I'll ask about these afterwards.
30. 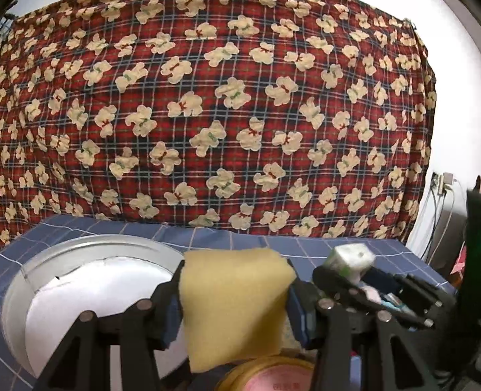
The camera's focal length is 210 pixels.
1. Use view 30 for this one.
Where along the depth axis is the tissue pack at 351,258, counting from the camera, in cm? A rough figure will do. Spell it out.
Fourteen centimetres
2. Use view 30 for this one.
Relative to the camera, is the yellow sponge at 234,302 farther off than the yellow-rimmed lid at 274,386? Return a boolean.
False
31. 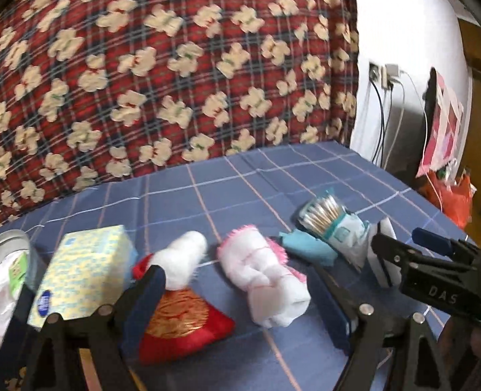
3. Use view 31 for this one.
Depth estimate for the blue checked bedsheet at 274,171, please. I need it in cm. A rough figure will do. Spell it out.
Forty-one centimetres
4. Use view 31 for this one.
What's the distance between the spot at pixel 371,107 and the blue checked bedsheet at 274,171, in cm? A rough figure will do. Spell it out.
Fifty-three centimetres
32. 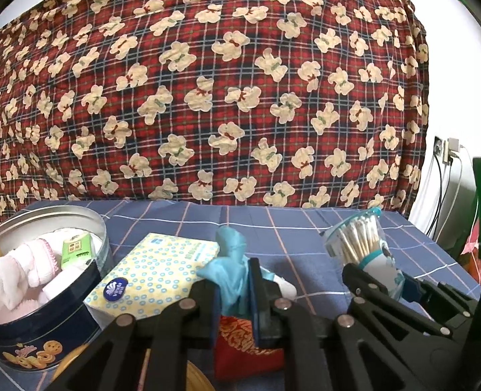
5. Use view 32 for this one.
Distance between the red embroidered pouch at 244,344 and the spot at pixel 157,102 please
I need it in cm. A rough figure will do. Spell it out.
Forty-three centimetres
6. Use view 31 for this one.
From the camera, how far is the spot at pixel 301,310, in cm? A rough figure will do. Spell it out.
Fourteen centimetres
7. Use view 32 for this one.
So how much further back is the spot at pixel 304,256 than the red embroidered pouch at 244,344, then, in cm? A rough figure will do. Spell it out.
Eighteen centimetres
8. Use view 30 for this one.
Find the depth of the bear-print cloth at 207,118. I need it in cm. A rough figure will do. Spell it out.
Forty-one centimetres
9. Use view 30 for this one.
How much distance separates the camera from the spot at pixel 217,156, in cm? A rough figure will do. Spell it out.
Forty-five centimetres
